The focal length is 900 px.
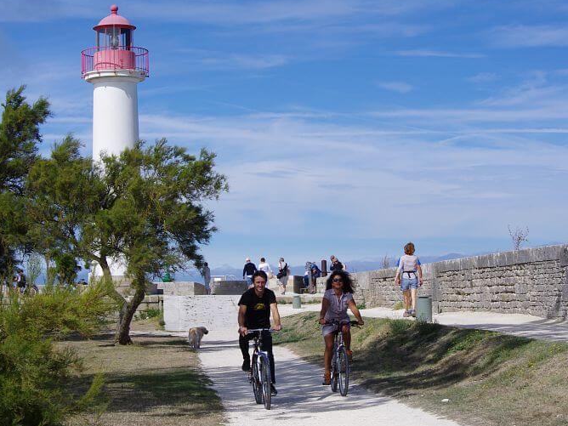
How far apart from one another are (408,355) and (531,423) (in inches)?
264

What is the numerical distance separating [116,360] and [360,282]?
1584cm

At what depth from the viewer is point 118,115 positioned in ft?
110

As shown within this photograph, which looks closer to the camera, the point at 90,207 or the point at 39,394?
the point at 39,394

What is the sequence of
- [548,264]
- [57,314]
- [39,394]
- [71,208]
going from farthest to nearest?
1. [71,208]
2. [548,264]
3. [57,314]
4. [39,394]

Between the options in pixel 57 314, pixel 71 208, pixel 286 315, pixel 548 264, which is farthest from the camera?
pixel 286 315

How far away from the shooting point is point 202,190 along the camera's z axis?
23051 mm

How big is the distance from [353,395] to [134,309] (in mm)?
11324

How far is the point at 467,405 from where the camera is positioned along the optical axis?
35.8ft

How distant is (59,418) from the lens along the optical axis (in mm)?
8090

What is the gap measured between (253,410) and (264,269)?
28.2 metres

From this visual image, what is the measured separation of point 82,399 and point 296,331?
54.3 ft

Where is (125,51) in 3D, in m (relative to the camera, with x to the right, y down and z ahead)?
(-6.01, -6.12, 33.90)

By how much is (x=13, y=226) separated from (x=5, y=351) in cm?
1362

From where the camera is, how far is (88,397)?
8.51 m

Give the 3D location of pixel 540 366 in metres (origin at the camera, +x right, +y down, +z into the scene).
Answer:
(3.32, 1.99, 11.66)

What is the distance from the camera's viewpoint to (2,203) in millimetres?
20934

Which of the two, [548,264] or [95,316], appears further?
[548,264]

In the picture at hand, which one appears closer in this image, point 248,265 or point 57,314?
point 57,314

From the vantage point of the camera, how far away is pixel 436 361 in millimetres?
14728

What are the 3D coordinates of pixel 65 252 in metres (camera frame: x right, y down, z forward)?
(-5.28, 0.97, 21.65)

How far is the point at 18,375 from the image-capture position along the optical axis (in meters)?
8.01

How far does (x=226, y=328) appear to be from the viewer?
29.3 m
